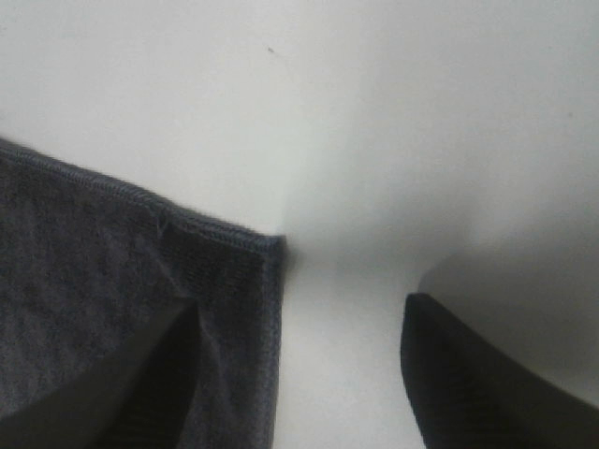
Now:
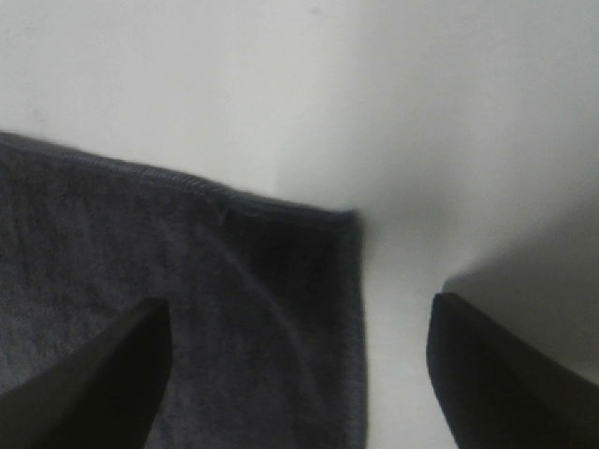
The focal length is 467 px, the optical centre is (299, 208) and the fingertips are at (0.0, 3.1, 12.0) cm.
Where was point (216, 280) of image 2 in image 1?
[150, 290]
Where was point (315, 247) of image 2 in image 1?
[245, 266]
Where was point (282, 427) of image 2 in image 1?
[195, 436]
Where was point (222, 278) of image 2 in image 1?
[155, 289]
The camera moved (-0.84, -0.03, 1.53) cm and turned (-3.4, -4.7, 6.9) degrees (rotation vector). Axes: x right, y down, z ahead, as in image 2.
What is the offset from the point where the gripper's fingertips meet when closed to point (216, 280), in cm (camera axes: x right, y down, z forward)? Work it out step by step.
In image 1: (150, 290)
Lens distortion: small
Corrected for the turn = (150, 290) rotated by (3.4, 4.7, -6.9) degrees = (201, 275)
Parallax in x = 201 − 216 = -15 px
Pixels from centre = 201 − 299 = -98 px
Depth = (focal length × move right − pixels from centre × move ahead) ÷ parallax = (467 × (-0.84) − (-98) × 1.53) ÷ (-15) = (-392.28 − (-149.94)) ÷ (-15) = -242.34 ÷ (-15) = 16.2 cm
Right of the camera = (x − centre x) × depth ÷ focal length = (216 − 299) × 16.2 ÷ 467 = -2.9 cm
Down from the camera = (y − centre y) × depth ÷ focal length = (280 − 208) × 16.2 ÷ 467 = 2.5 cm
Offset = (right, down, depth) − fingertips = (-2.9, 2.5, 16.2) − (0.0, 3.1, 12.0) = (-2.9, -0.6, 4.2) cm
Would closing now pinch that exact spot? no
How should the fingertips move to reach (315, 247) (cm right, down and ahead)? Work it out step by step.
In image 1: (245, 266)
Lens distortion: small
Corrected for the turn = (245, 266) rotated by (3.4, 4.7, -6.9) degrees = (289, 242)
Parallax in x = 289 − 315 = -26 px
Pixels from centre = 289 − 299 = -10 px
Depth = (focal length × move right − pixels from centre × move ahead) ÷ parallax = (467 × (-0.84) − (-10) × 1.53) ÷ (-26) = (-392.28 − (-15.3)) ÷ (-26) = -376.98 ÷ (-26) = 14.5 cm
Right of the camera = (x − centre x) × depth ÷ focal length = (315 − 299) × 14.5 ÷ 467 = 0.5 cm
Down from the camera = (y − centre y) × depth ÷ focal length = (247 − 208) × 14.5 ÷ 467 = 1.2 cm
Offset = (right, down, depth) − fingertips = (0.5, 1.2, 14.5) − (0.0, 3.1, 12.0) = (0.5, -1.9, 2.5) cm
Would closing now pinch that exact spot? no
